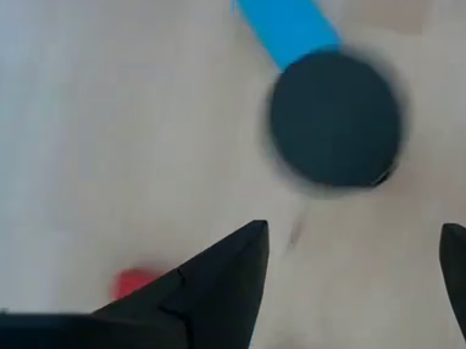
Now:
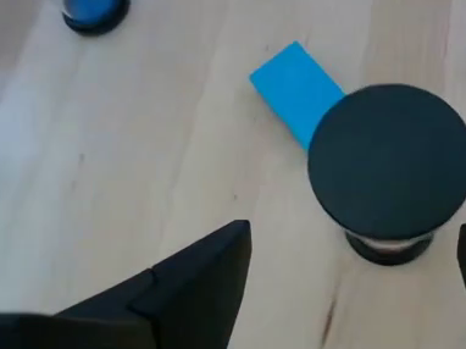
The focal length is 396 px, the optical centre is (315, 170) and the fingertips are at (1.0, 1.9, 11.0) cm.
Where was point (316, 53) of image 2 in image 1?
out of view
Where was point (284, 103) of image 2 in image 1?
[267, 28]
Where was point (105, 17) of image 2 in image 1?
out of view
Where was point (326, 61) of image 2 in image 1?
out of view
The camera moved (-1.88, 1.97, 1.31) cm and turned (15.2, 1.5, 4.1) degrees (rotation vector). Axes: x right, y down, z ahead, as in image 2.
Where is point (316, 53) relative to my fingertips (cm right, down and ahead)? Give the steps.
In image 1: out of view, so can't triangulate
Depth by eye ≈ 23.8 cm
Right of the camera = (x − centre x) × depth / focal length = (316 − 315) × 23.8 / 396 = 0.1 cm
Down from the camera = (y − centre y) × depth / focal length = (53 − 170) × 23.8 / 396 = -7.0 cm
From the fingertips = (right, down, depth) − fingertips = (0.1, -7.0, 23.8) − (1.0, 1.9, 11.0) = (-0.9, -8.9, 12.8) cm
Would closing now pinch that exact spot? no
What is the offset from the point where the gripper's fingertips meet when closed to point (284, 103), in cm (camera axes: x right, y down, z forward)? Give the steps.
In image 1: (267, 28)
Lens distortion: small
Corrected for the turn = (267, 28) rotated by (-15.2, -1.5, -4.1) degrees = (253, 142)
Shift in y = 142 − 103 = 39 px
Pixels from centre = 142 − 170 = -28 px
Depth = (focal length × move down − pixels from centre × move ahead) / shift = (396 × 1.97 − (-28) × 1.31) / 39 = (780.12 − (-36.68)) / 39 = 816.8 / 39 = 20.9 cm
Right of the camera = (x − centre x) × depth / focal length = (284 − 315) × 20.9 / 396 = -1.6 cm
Down from the camera = (y − centre y) × depth / focal length = (103 − 170) × 20.9 / 396 = -3.5 cm
From the fingertips = (right, down, depth) − fingertips = (-1.6, -3.5, 20.9) − (1.0, 1.9, 11.0) = (-2.6, -5.4, 9.9) cm
Would closing now pinch that exact spot? no
